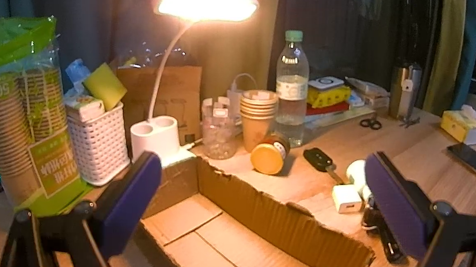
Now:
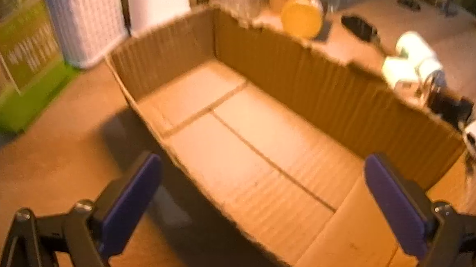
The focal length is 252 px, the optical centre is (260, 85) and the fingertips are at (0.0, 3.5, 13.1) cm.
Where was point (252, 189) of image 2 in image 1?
out of view
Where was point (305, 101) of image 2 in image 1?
[261, 227]
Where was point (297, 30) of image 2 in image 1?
[263, 168]
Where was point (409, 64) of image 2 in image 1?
[354, 189]
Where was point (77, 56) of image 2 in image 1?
[91, 177]
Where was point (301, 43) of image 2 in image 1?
[256, 188]
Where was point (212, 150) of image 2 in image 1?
[196, 258]
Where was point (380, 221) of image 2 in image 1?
out of view
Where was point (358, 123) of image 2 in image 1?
[297, 241]
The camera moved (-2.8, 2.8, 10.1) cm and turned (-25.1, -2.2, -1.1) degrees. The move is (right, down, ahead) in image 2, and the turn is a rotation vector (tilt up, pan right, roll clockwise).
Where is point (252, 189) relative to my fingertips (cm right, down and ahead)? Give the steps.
In image 1: out of view, so can't triangulate
Estimated depth ≈ 17.1 cm
Right of the camera ≈ -0.6 cm
Down from the camera ≈ 7.5 cm
From the fingertips = (right, down, depth) − fingertips = (-0.6, 7.5, 17.1) − (0.0, 3.5, 13.1) = (-0.6, 4.0, 4.0) cm
Would closing now pinch that exact spot? no
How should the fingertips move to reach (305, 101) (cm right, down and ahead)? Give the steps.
In image 1: (261, 227)
Lens distortion: noticeable, but triangulation still works here
With the camera's turn undone = (261, 227) rotated by (25.1, 2.2, 1.1) degrees = (269, 104)
Parallax in x = 269 − 305 = -36 px
Pixels from centre = 269 − 260 = 9 px
Depth = (focal length × move right − pixels from centre × move ahead) / parallax = (252 × (-2.8) − 9 × 10.1) / (-36) = (-705.6 − 90.9) / (-36) = -796.5 / (-36) = 22.1 cm
Right of the camera = (x − centre x) × depth / focal length = (305 − 260) × 22.1 / 252 = 3.9 cm
Down from the camera = (y − centre y) × depth / focal length = (101 − 85) × 22.1 / 252 = 1.4 cm
From the fingertips = (right, down, depth) − fingertips = (3.9, 1.4, 22.1) − (0.0, 3.5, 13.1) = (3.9, -2.1, 9.0) cm
Would closing now pinch that exact spot? no
